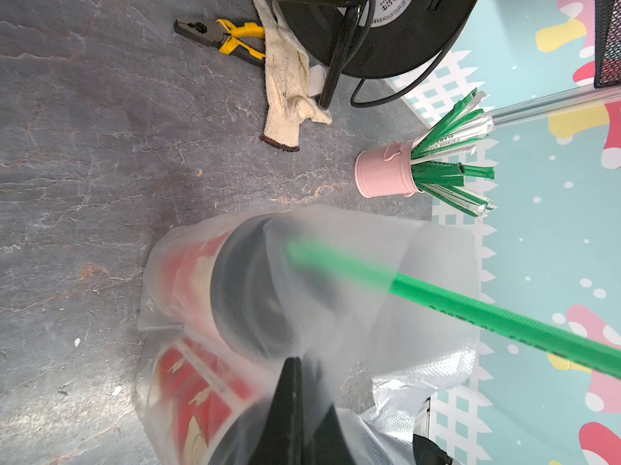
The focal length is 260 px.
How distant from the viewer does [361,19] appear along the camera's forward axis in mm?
308

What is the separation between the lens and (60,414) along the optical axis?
8.52 inches

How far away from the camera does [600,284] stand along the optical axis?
0.592 metres

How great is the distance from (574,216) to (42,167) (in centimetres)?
94.2

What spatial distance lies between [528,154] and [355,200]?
1.770ft

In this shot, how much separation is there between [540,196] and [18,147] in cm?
94.9

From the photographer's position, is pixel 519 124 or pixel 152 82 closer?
pixel 152 82

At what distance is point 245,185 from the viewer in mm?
345

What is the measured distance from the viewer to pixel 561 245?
64.2 centimetres

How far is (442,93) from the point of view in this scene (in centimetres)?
71.2

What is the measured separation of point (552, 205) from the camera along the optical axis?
0.663 m

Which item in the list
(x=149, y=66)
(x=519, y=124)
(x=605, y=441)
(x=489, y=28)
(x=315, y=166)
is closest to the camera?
(x=149, y=66)

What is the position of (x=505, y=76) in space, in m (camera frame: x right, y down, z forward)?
(0.462, -0.348, 0.629)

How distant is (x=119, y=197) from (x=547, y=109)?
0.937 m

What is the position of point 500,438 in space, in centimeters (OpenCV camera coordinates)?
(46.7, 47.8, 67.4)

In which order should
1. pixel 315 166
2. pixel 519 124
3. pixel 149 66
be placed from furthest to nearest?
pixel 519 124 → pixel 315 166 → pixel 149 66

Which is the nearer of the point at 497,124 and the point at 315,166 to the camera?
the point at 315,166

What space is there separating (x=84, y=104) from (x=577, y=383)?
96.2 centimetres

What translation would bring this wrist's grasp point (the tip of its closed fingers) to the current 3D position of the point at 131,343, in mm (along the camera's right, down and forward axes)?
(-174, 55, 156)

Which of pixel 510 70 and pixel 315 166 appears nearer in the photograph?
pixel 315 166

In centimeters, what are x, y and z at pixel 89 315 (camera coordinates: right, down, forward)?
(-20.2, 7.1, 22.9)

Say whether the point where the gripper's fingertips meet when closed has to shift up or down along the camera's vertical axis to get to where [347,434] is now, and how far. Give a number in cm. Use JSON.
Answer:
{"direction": "down", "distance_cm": 5.5}

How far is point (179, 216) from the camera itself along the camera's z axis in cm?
28.4

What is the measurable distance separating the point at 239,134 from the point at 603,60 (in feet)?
1.730

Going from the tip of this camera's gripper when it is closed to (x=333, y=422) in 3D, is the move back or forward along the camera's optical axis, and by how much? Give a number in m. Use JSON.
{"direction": "back", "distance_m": 0.029}

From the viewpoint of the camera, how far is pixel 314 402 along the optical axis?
0.241 feet

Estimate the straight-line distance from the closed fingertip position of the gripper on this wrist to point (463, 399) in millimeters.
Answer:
854
